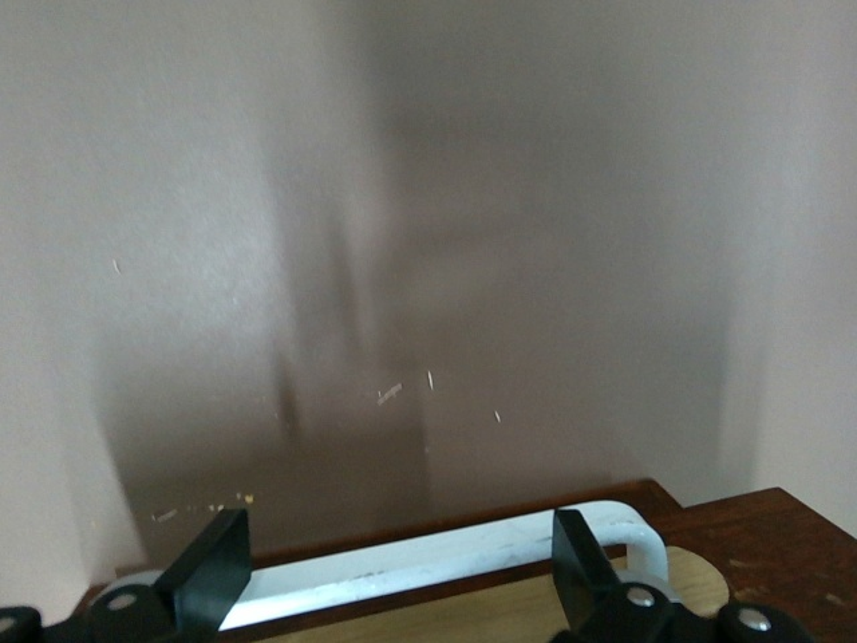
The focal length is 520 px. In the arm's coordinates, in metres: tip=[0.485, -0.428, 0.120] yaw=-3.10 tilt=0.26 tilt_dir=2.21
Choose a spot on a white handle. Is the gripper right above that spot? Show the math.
White handle: pixel (442, 560)
Going straight down, the gripper lands at: (400, 523)
Offset right in the image ~ 0.011 m
Offset up in the image ~ -0.002 m
Image right, in the arm's axes = (cos(yaw), sin(yaw)) = (cos(-3.10), sin(-3.10)) = (-0.999, -0.042)
Image up, in the arm's axes = (-sin(yaw), cos(yaw)) = (0.042, -0.999)
Move = offset right * image right + offset up * image up = 0.011 * (-0.999, -0.042) + (-0.002) * (0.042, -0.999) = (-0.011, 0.002) m
New position = tip + move = (0.485, -0.428) + (-0.011, 0.002) = (0.474, -0.426) m
Length of the move = sqrt((-0.011)**2 + 0.002**2) = 0.011 m
Lined up (within 0.02 m)? 0.011 < 0.02, so yes
